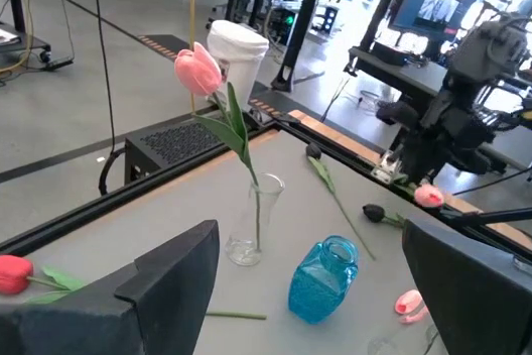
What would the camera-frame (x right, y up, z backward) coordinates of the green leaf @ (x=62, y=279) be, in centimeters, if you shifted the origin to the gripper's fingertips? (-26.6, -9.6, -27.2)
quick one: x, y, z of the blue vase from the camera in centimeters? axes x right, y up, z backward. (5.8, -10.5, -39.2)
